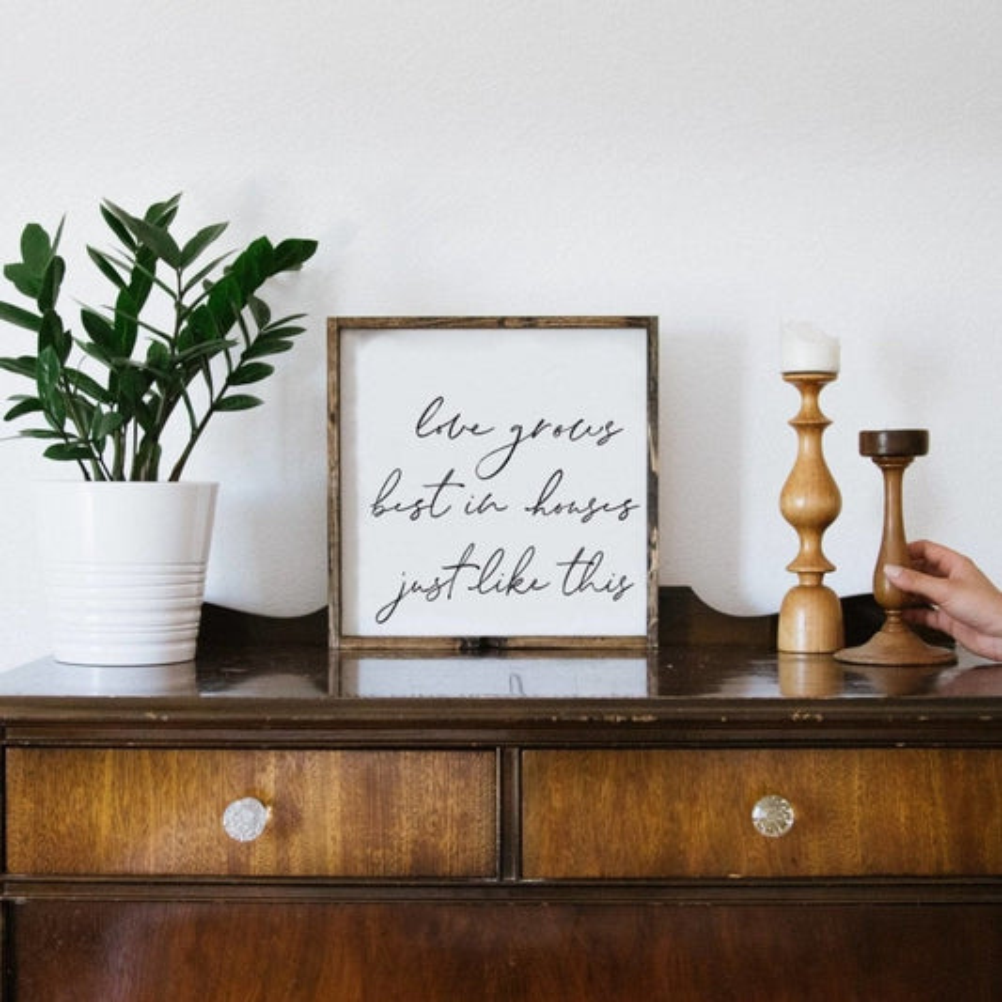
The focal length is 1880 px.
gripper opening for the green leaf at (149,235)	3 cm
the green leaf at (149,235) real-world length	9 cm
the white pillar candle at (809,348) width (real)	6 cm
